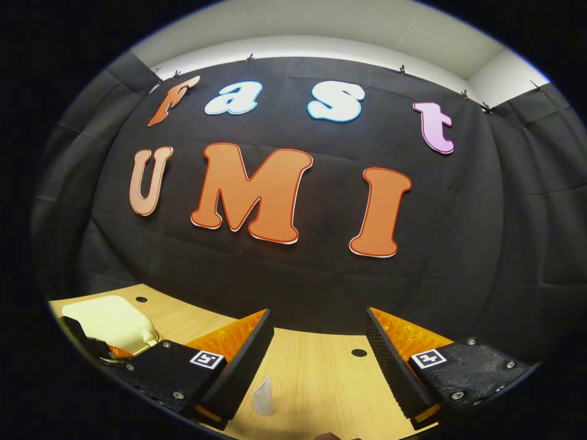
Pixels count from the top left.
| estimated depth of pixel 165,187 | 58.6cm. |
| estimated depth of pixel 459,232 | 50.2cm. |
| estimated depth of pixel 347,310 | 57.1cm. |
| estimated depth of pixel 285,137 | 55.4cm. |
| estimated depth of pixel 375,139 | 53.0cm. |
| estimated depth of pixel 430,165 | 51.2cm. |
